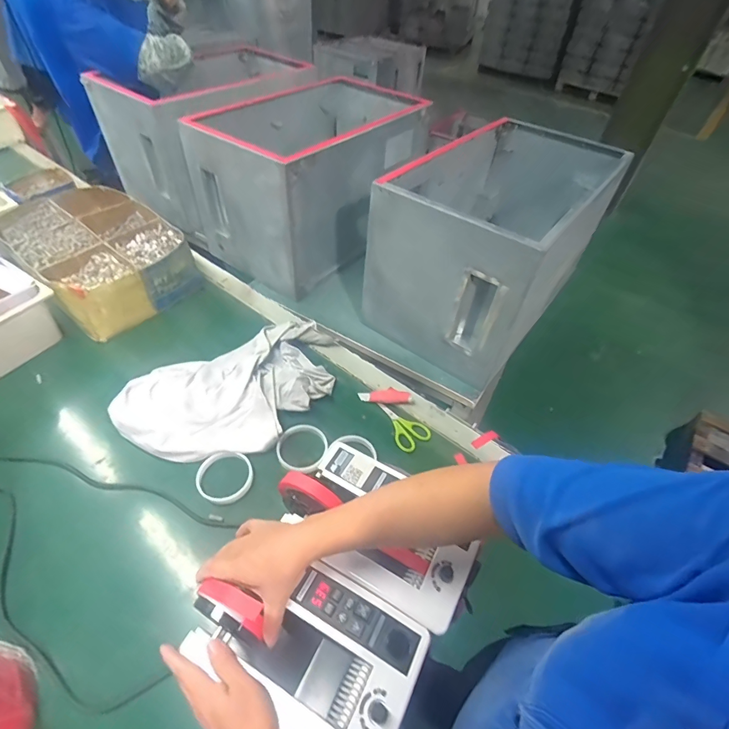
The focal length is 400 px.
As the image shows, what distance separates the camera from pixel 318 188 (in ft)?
2.760

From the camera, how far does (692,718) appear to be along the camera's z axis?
0.167 m

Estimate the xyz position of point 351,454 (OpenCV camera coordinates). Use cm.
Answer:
(-1.7, 11.6, 51.7)

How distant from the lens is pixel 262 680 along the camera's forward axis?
1.199ft

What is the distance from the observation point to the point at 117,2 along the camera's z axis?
109.2 centimetres

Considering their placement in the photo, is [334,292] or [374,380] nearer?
[374,380]

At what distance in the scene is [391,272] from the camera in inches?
29.87

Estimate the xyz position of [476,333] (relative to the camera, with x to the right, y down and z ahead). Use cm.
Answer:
(21.2, -5.9, 75.5)

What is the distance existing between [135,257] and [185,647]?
74.4 centimetres

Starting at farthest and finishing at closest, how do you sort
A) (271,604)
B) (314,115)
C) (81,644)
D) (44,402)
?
(314,115) > (44,402) > (81,644) > (271,604)

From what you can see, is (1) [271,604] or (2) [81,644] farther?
(2) [81,644]

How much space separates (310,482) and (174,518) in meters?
0.266

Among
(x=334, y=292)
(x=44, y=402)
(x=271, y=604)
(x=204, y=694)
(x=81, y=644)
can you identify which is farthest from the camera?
(x=334, y=292)

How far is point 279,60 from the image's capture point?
124.3cm

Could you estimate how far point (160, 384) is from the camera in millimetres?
680

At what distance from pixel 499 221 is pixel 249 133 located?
2.298 ft

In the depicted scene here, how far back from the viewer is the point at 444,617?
0.406 metres

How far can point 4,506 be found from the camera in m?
0.594

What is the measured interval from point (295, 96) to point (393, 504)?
104.0cm

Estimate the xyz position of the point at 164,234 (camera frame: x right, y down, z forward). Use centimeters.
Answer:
(-44.4, -28.8, 89.0)

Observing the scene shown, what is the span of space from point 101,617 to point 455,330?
68.3 cm

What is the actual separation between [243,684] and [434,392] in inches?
22.60

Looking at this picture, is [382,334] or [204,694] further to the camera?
[382,334]
